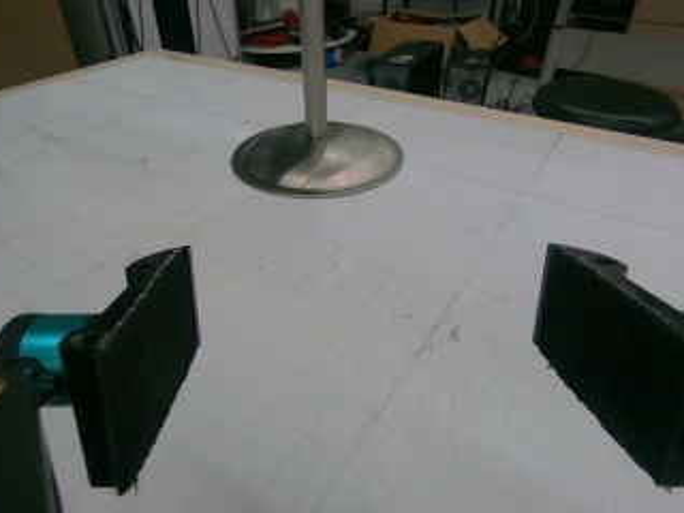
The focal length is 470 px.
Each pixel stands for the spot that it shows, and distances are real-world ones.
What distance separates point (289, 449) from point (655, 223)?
11.10 inches

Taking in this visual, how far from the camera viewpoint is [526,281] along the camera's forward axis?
10.62 inches

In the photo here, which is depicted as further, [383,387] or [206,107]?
[206,107]

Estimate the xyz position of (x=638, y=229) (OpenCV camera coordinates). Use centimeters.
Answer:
(19.2, -1.7, 31.1)

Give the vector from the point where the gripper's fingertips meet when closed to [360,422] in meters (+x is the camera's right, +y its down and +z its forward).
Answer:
(0.005, 0.062, 0.084)

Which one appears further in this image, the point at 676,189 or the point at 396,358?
the point at 676,189

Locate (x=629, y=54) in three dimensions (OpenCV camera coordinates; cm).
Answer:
(97.5, -68.8, 162.3)

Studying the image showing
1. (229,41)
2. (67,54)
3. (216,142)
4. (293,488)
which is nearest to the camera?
(293,488)

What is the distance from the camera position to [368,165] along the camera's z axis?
37.0cm

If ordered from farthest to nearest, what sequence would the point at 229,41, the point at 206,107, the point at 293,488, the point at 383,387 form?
1. the point at 229,41
2. the point at 206,107
3. the point at 383,387
4. the point at 293,488

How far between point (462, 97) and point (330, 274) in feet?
5.56

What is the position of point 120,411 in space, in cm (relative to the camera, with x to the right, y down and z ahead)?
(-3.3, 2.3, 6.8)

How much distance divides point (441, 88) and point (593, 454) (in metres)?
1.94

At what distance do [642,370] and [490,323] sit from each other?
0.17 m

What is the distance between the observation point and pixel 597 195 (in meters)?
0.35

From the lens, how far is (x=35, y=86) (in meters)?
0.58

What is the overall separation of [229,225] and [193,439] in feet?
0.53

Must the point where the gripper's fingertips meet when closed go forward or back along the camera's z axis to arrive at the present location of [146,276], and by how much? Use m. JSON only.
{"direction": "back", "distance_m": 0.031}

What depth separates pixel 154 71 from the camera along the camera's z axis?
0.62 metres

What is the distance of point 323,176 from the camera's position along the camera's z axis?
0.36 meters

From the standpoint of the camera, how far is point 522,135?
43.3 cm

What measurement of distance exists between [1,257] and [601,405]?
335 mm

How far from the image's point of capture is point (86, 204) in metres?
0.34

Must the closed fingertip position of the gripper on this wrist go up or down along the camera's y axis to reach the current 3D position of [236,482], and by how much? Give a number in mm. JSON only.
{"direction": "down", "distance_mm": 78}

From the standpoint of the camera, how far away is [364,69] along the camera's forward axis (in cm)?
295.6

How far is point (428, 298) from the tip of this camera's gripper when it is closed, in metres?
0.15

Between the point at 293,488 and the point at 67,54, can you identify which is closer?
the point at 293,488
